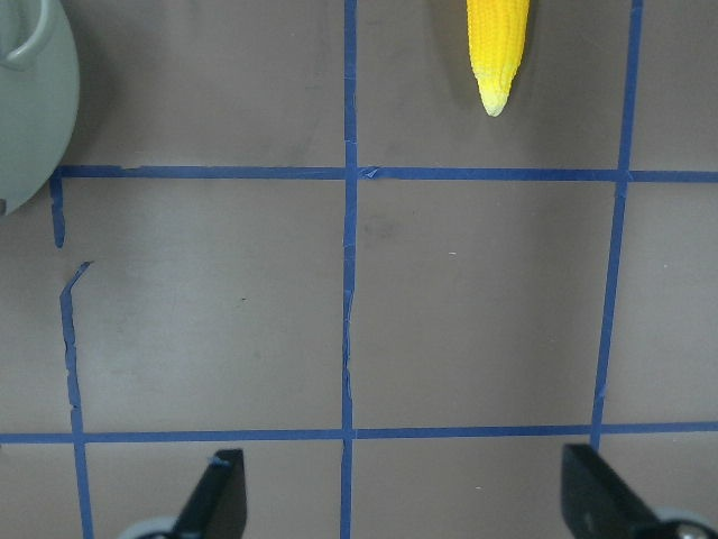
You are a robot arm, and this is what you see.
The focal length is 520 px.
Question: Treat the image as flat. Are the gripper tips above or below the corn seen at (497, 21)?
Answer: below

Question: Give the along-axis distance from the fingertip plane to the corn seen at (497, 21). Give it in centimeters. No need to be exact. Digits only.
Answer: 25

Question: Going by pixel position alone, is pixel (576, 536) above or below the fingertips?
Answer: below

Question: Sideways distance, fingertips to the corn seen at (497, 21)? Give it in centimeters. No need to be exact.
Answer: 9 right

